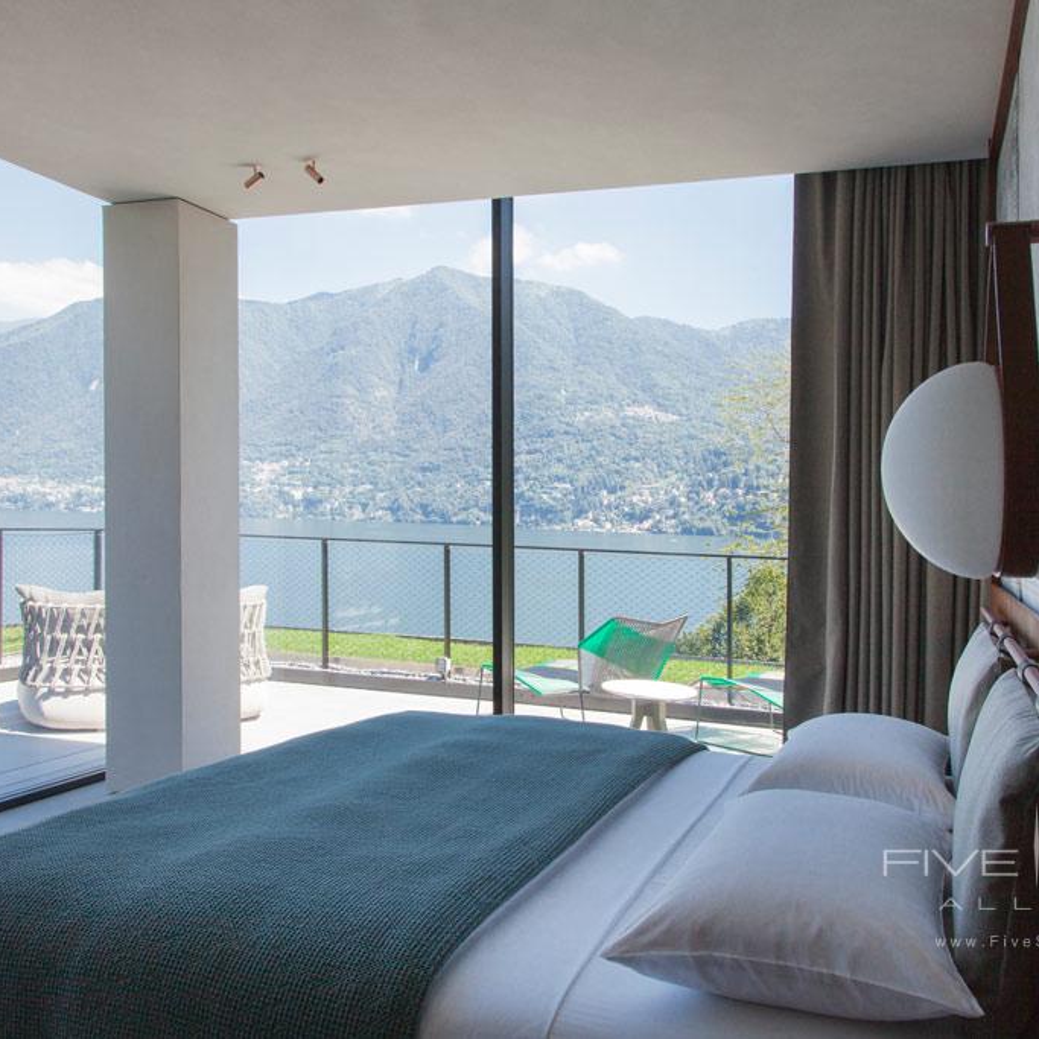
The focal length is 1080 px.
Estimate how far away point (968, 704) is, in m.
2.401
